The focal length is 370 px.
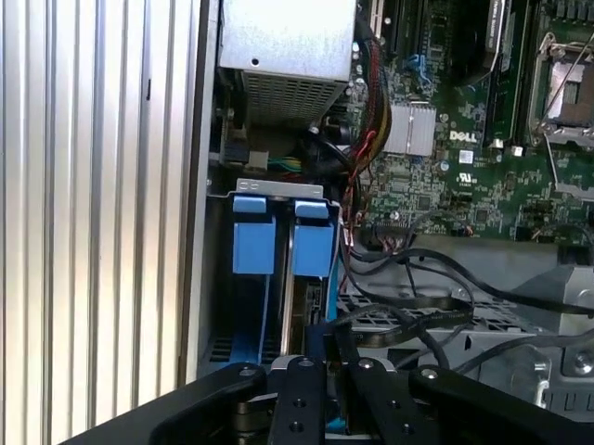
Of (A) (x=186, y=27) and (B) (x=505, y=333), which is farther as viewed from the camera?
(A) (x=186, y=27)

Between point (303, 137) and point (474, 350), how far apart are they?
207 millimetres

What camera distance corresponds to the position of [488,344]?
268 millimetres

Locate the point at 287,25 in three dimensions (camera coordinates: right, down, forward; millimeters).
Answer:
(-4, -94, 170)

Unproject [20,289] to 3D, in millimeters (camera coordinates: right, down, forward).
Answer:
(-240, 54, 316)

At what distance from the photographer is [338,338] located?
0.133 metres

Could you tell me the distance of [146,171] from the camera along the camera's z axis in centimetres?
32.4

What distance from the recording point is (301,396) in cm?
8.6

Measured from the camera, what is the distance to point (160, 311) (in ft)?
1.091

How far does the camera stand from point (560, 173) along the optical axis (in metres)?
0.351

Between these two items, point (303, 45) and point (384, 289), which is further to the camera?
point (384, 289)

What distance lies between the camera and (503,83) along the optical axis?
320mm

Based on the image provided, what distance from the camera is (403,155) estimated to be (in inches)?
12.98

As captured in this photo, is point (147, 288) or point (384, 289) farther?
point (384, 289)

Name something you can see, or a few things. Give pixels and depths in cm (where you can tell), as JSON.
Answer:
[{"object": "disk", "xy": [315, 251], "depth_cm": 19.0}, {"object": "looping cables", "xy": [434, 319]}]

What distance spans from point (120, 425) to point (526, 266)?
398 mm

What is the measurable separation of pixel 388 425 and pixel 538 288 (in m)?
0.285

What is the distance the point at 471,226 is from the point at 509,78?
0.440 feet
